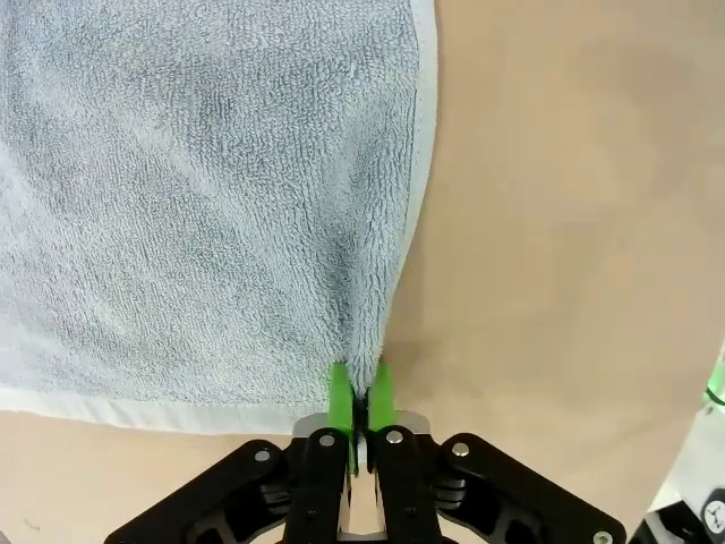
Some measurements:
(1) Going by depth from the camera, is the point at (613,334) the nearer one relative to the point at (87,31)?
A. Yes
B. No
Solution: B
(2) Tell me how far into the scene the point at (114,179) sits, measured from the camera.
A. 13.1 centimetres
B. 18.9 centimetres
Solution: A
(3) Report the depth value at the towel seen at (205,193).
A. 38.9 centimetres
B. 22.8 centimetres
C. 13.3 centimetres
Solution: C
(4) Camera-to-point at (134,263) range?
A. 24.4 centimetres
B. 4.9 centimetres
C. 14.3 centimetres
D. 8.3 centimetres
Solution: C
